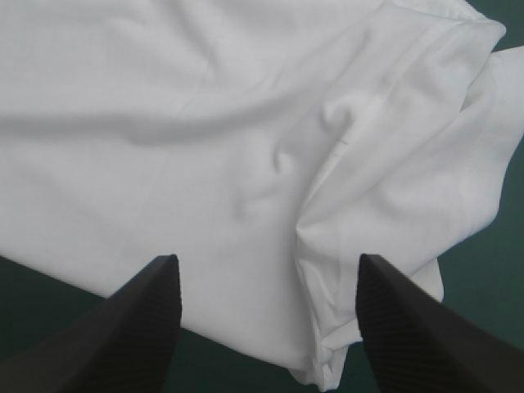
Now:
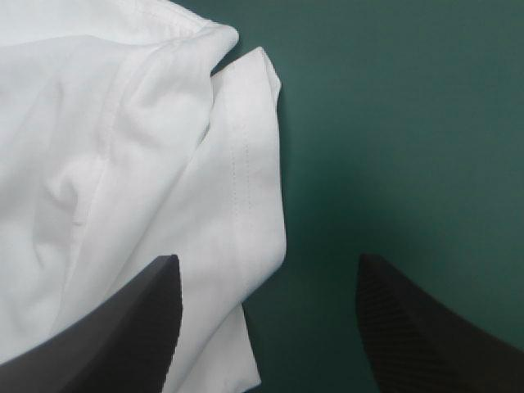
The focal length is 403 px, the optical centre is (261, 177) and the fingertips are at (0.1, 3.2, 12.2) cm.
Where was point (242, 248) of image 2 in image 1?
[467, 201]
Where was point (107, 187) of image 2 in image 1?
[379, 121]
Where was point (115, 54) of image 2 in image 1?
[420, 18]
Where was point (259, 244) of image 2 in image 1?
[479, 202]
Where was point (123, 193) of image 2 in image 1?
[398, 127]
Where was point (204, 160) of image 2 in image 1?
[469, 120]
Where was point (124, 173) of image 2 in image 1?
[400, 113]
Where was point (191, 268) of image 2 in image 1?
[425, 204]
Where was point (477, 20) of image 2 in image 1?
out of view
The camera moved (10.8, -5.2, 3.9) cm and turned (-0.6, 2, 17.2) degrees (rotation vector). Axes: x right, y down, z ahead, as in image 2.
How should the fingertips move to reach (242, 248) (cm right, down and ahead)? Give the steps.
In image 1: (467, 201)
Lens distortion: small
Corrected for the turn = (467, 201) rotated by (0.6, -2, -17.2) degrees = (447, 138)
Shift in x = 447 − 242 = 205 px
Pixels from centre = 447 − 261 = 186 px
Depth = (focal length × move right − pixels from centre × move ahead) ÷ shift = (403 × 10.8 − 186 × 3.9) ÷ 205 = (4352.4 − 725.4) ÷ 205 = 3627 ÷ 205 = 17.7 cm
Right of the camera = (x − centre x) × depth ÷ focal length = (242 − 261) × 17.7 ÷ 403 = -0.8 cm
Down from the camera = (y − centre y) × depth ÷ focal length = (248 − 177) × 17.7 ÷ 403 = 3.1 cm
Offset = (right, down, depth) − fingertips = (-0.8, 3.1, 17.7) − (0.1, 3.2, 12.2) = (-0.9, -0.1, 5.5) cm
Is that point where the fingertips would close? no
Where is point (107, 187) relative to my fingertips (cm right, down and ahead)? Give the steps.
In image 1: (379, 121)
Lens distortion: small
Corrected for the turn = (379, 121) rotated by (0.6, -2, -17.2) degrees = (342, 87)
Shift in x = 342 − 107 = 235 px
Pixels from centre = 342 − 261 = 81 px
Depth = (focal length × move right − pixels from centre × move ahead) ÷ shift = (403 × 10.8 − 81 × 3.9) ÷ 235 = (4352.4 − 315.9) ÷ 235 = 4036.5 ÷ 235 = 17.2 cm
Right of the camera = (x − centre x) × depth ÷ focal length = (107 − 261) × 17.2 ÷ 403 = -6.6 cm
Down from the camera = (y − centre y) × depth ÷ focal length = (187 − 177) × 17.2 ÷ 403 = 0.4 cm
Offset = (right, down, depth) − fingertips = (-6.6, 0.4, 17.2) − (0.1, 3.2, 12.2) = (-6.7, -2.8, 5.0) cm
Is that point where the fingertips would close? no
